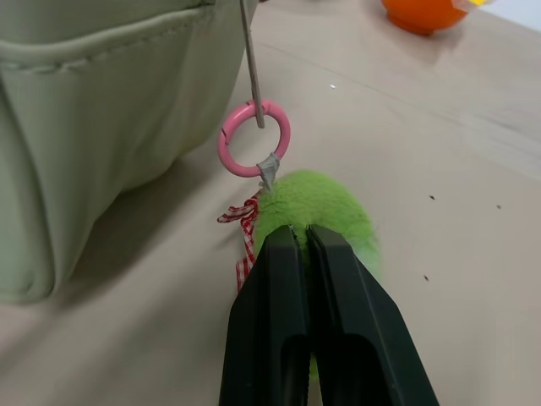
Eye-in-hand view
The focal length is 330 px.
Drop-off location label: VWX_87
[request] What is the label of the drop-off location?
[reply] VWX_87
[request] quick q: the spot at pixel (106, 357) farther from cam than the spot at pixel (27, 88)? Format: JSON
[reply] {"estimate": true}
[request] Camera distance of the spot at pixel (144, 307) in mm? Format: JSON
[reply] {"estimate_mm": 109}
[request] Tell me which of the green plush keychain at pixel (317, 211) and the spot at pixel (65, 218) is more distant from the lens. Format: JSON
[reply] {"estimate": "green plush keychain at pixel (317, 211)"}
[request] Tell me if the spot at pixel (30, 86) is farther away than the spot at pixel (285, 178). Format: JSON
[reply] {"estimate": false}
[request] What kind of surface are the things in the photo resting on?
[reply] They are on a smooth, pale beige surface with a few small dark specks.
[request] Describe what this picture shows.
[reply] A dark two-fingered gripper reaches over a fuzzy green plush item attached to a pink ring, beside a pale green bag-like object, with something orange in the background.
